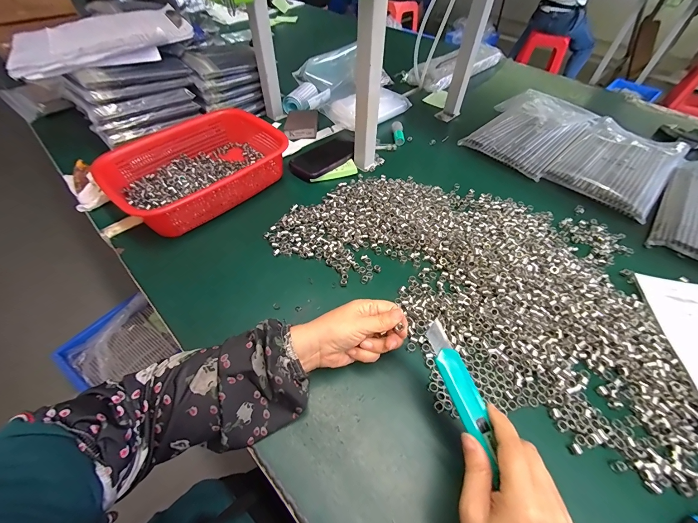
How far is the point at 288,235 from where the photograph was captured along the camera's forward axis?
487 mm

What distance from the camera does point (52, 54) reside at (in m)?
0.55

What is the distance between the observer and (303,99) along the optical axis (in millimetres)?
749

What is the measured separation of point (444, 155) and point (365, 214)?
0.965 ft

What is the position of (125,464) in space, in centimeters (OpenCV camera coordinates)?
(-18.2, 16.6, 24.5)

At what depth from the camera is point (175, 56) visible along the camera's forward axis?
0.62 metres

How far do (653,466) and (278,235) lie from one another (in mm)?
519

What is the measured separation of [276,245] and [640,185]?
2.275 ft

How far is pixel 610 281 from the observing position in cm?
44.1

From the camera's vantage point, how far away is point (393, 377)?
13.93 inches

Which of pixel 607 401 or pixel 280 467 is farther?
pixel 607 401

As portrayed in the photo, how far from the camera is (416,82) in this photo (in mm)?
878

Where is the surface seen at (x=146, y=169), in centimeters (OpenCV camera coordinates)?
(-37.9, -17.3, 56.4)

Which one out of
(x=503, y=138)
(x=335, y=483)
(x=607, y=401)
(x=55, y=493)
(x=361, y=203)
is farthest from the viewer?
(x=503, y=138)

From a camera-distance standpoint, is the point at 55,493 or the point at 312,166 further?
the point at 312,166

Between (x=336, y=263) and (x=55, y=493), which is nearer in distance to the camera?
(x=55, y=493)

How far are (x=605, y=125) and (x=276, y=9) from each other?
1.56m

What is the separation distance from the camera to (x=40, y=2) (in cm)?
99.1

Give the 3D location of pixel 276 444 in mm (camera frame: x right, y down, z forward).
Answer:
(-74, 189, 310)

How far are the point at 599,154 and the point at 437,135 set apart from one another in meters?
0.34

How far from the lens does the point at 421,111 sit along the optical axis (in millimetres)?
803

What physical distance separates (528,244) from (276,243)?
0.40 meters

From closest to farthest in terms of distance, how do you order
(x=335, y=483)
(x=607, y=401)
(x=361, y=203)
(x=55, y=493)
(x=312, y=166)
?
1. (x=55, y=493)
2. (x=335, y=483)
3. (x=607, y=401)
4. (x=361, y=203)
5. (x=312, y=166)
